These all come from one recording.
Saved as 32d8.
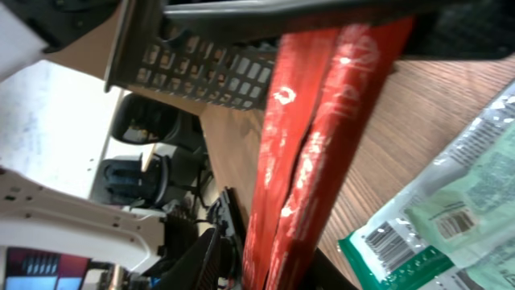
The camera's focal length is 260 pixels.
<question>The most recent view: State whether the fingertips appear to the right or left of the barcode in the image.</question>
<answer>left</answer>
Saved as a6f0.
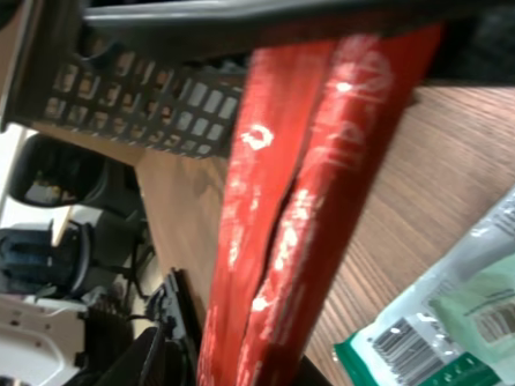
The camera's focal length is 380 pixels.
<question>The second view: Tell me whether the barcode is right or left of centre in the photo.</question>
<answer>right</answer>
